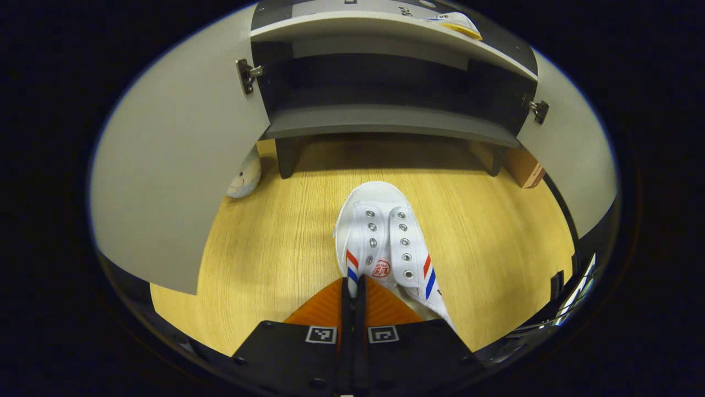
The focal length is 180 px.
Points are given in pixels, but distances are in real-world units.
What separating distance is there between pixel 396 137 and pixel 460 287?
37.1cm

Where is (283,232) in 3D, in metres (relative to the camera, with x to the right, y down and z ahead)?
(-0.105, 0.057, 0.251)

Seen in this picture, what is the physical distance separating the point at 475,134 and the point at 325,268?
12.79 inches

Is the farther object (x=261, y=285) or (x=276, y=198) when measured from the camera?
(x=276, y=198)

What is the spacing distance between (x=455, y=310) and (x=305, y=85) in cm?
58.6

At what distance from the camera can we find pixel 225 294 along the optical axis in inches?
7.08

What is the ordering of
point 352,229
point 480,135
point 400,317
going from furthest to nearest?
1. point 480,135
2. point 352,229
3. point 400,317

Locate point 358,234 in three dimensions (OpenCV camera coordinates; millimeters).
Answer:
(6, 37, 162)

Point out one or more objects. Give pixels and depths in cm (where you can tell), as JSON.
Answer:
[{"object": "brown cardboard box", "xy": [524, 169]}, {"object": "white shoe", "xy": [386, 243], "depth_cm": 15.9}, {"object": "shoe cabinet", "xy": [386, 119], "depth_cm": 22.4}, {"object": "grey plush toy", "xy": [245, 177]}]

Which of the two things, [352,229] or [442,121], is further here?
[442,121]

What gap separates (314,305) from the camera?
9.1 centimetres

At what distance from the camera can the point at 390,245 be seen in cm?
15.4

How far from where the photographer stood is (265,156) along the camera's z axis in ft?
1.179

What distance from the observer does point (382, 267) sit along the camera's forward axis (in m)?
0.141

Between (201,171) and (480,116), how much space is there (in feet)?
1.510

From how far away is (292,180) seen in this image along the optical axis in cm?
31.4

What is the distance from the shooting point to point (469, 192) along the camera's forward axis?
0.944 ft

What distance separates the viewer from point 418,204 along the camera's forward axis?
27.6cm
